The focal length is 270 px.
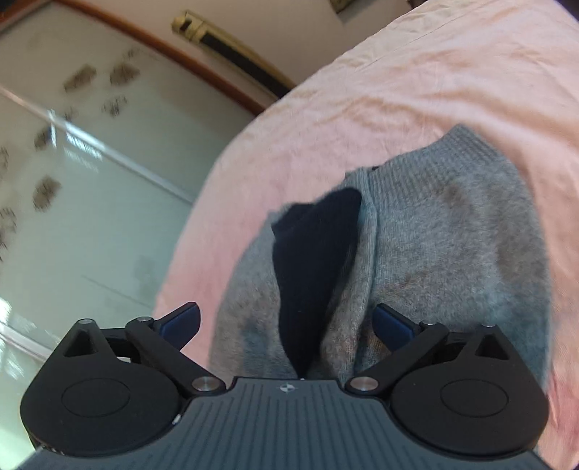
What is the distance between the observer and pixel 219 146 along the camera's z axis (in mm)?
1241

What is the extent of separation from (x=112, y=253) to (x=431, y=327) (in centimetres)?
94.2

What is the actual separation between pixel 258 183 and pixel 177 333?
350 millimetres

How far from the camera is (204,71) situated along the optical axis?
1.235 m

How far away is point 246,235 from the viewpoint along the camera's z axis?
372mm

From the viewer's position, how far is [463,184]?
0.127 m

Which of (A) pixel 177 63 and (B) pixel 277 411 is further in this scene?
(A) pixel 177 63

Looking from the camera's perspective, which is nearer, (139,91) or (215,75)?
(139,91)

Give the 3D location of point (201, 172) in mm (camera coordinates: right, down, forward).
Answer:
(-377, -312, 1119)

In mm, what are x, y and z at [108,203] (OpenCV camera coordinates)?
(-632, -144, 802)

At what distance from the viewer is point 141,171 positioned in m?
0.912

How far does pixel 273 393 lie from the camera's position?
0.055 meters

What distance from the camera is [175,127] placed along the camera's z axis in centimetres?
109.6

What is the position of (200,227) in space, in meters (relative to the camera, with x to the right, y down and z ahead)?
(-0.188, -0.035, 0.568)

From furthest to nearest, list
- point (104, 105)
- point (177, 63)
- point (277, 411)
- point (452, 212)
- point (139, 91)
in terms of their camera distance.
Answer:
point (177, 63)
point (139, 91)
point (104, 105)
point (452, 212)
point (277, 411)

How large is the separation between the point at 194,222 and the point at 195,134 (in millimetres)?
735

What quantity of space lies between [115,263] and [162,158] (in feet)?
1.594

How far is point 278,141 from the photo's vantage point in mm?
444

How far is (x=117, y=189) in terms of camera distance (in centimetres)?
83.5

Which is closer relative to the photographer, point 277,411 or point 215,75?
point 277,411

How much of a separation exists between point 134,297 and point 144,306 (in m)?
0.046

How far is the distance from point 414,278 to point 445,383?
0.089 metres

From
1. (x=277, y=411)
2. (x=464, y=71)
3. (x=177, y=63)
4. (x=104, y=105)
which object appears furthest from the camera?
(x=177, y=63)
